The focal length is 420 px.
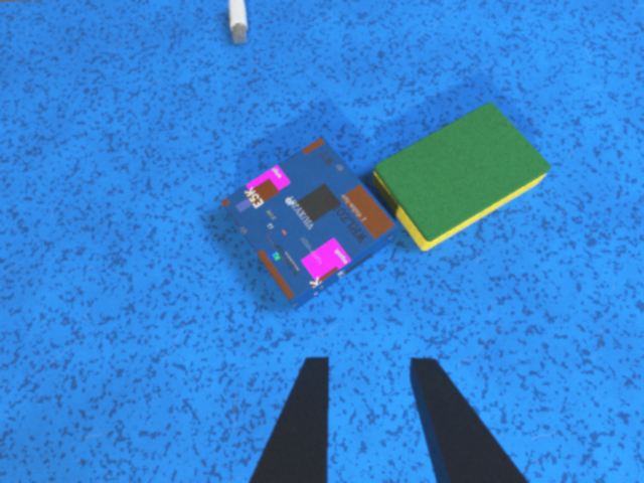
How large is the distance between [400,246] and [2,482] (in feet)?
1.019

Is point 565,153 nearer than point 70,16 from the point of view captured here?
Yes

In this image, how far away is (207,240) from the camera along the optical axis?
0.324 m

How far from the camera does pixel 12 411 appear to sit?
0.288 m

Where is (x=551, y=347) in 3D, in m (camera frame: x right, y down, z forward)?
(0.155, 0.072, 0.283)

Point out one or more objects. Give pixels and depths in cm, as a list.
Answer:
- plug [237,20]: 38.4 cm
- sponge [458,174]: 30.5 cm
- box [310,221]: 29.3 cm

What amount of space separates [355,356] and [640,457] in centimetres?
18.4

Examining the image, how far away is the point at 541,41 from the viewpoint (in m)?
0.374

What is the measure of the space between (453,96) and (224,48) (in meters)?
0.213

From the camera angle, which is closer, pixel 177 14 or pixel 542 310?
pixel 542 310

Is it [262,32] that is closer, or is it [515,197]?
[515,197]

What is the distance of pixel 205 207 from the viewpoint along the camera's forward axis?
334 mm

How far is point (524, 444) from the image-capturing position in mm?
264

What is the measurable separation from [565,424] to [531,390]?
2.6cm

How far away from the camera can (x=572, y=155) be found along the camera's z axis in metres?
0.333

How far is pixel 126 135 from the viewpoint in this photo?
36.3 centimetres

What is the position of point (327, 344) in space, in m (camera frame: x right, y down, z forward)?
(0.004, 0.072, 0.292)

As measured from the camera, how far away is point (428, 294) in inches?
11.83
